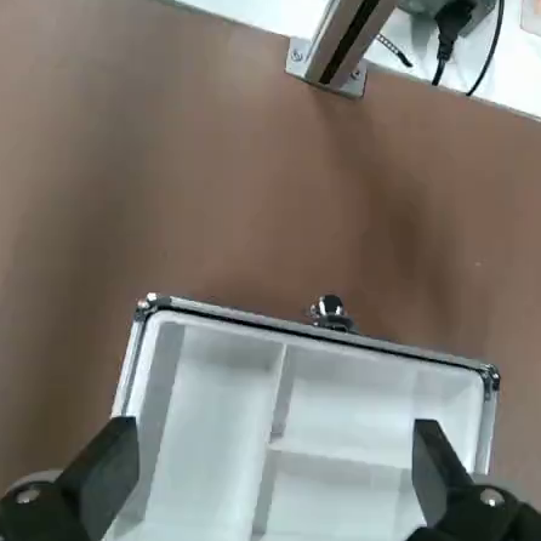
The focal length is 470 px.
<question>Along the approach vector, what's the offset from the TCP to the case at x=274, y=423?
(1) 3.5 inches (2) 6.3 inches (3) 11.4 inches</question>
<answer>(2) 6.3 inches</answer>
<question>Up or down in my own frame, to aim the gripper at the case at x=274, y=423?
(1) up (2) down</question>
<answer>(2) down</answer>
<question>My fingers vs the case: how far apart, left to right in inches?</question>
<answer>0.6 inches to the left</answer>
